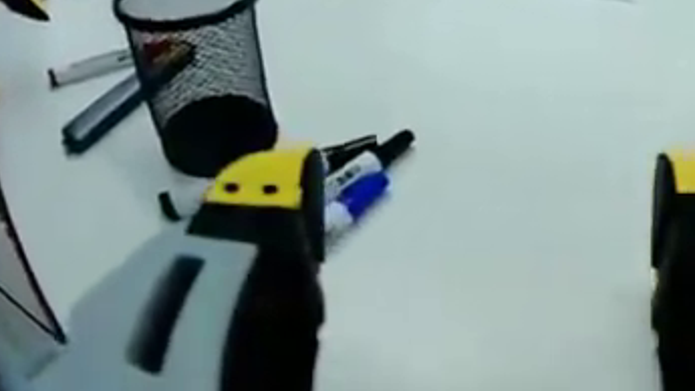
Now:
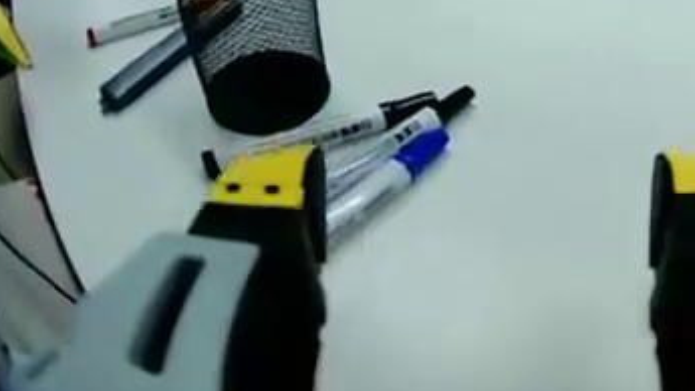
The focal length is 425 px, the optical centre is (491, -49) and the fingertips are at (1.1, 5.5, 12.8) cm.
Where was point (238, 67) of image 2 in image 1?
[190, 112]
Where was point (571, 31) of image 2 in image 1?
[516, 70]
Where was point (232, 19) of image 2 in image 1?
[184, 64]
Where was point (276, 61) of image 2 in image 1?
[225, 106]
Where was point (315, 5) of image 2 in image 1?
[259, 53]
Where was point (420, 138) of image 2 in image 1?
[360, 181]
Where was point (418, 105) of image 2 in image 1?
[359, 149]
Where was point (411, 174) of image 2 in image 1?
[353, 215]
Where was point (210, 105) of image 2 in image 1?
[165, 149]
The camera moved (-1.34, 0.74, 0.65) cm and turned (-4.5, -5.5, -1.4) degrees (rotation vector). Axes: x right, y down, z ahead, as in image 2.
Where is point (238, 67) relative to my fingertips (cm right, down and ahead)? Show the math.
Match in image 1: (190, 112)
Lens distortion: too large to triangulate
Estimated depth ≈ 17.5 cm
Right of the camera ≈ -12.3 cm
Down from the camera ≈ 5.6 cm
Offset = (right, down, depth) - fingertips = (-12.3, 5.6, 17.5) - (1.1, 5.5, 12.8) = (-13.4, 0.1, 4.7) cm
Between the fingers? no
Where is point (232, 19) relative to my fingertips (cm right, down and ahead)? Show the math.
Match in image 1: (184, 64)
Lens distortion: too large to triangulate
Estimated depth ≈ 16.6 cm
Right of the camera ≈ -11.8 cm
Down from the camera ≈ 3.1 cm
Offset = (right, down, depth) - fingertips = (-11.8, 3.1, 16.6) - (1.1, 5.5, 12.8) = (-12.9, -2.4, 3.8) cm
Between the fingers? no
